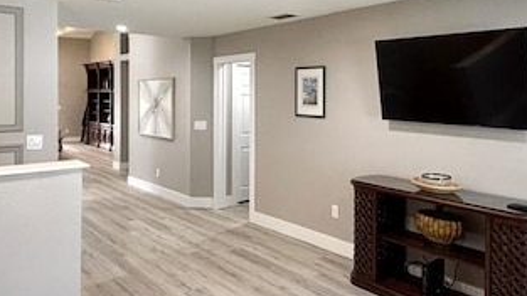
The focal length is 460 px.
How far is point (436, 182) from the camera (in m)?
3.273
